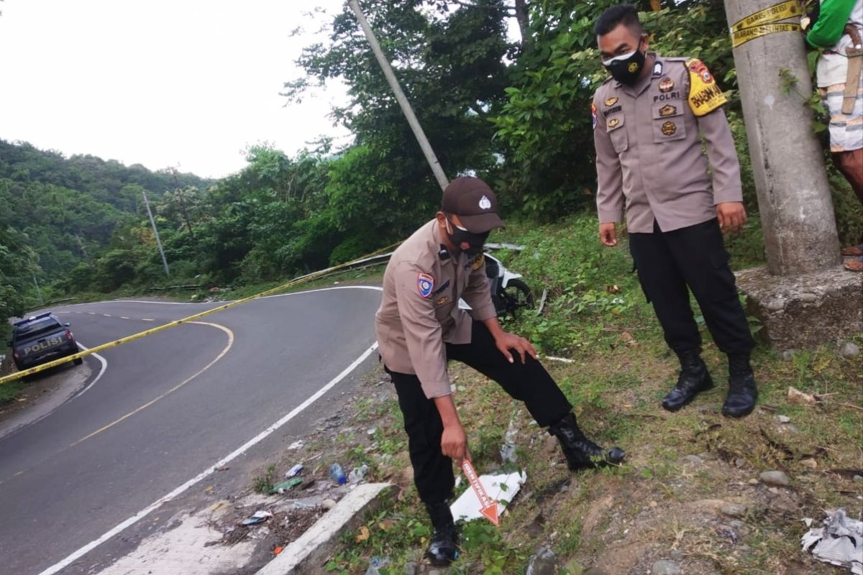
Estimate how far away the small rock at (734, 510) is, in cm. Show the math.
Endpoints: (720, 509), (745, 511)
Real size ≈ 9.9 cm
Size in the image = sqrt((745 - 720)^2 + (511 - 509)^2) = 25 px
Focal length ≈ 590 px
Depth = focal length * real size / size in the image = 590 * 9.9 / 25 = 233.6 cm
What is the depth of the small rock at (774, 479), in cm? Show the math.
Endpoints: (759, 477), (789, 479)
Real size ≈ 12.5 cm
Size in the image = sqrt((789 - 759)^2 + (479 - 477)^2) = 30 px
Depth = focal length * real size / size in the image = 590 * 12.5 / 30 = 245.8 cm
